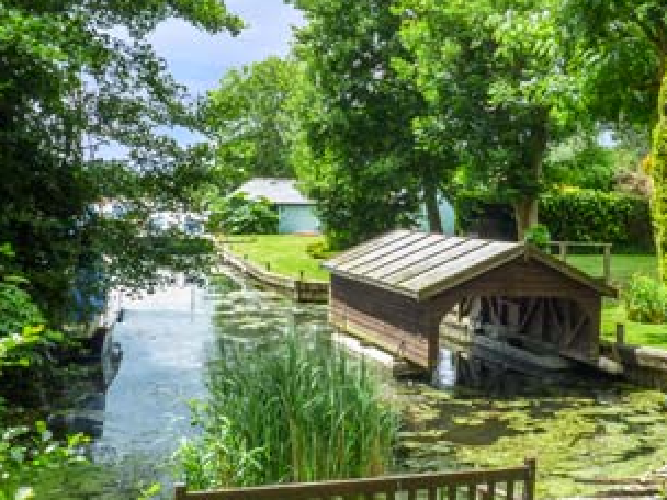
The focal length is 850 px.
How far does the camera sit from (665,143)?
6.30m

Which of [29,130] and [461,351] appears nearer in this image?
[29,130]

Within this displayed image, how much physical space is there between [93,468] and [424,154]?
23579mm

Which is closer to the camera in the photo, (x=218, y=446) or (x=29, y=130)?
(x=218, y=446)

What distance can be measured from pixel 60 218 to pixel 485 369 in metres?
9.99

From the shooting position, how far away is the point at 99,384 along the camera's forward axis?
18137mm

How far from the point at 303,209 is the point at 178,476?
188 feet

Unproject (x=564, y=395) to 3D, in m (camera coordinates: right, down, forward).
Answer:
(4.52, 2.85, 16.18)

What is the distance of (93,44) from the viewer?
1296 cm

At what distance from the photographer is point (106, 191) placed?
1468 cm

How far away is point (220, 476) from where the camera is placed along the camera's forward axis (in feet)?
28.1

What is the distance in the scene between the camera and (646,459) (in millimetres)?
11749

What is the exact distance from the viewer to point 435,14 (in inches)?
1108

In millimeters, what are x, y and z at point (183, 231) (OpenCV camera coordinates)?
(-2662, -331, 15492)

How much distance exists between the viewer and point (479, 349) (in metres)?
21.8

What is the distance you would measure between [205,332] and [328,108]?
12801 mm

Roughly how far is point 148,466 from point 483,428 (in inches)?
211

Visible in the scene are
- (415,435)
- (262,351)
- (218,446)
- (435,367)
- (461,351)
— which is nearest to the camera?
(218,446)

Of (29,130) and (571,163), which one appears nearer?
(29,130)

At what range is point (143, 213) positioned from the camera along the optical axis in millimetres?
15247

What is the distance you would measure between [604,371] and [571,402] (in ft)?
8.12

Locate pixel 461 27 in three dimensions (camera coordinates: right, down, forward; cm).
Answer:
(425, -732, 2766)

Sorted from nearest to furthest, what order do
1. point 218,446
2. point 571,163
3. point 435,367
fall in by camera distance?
point 218,446, point 435,367, point 571,163
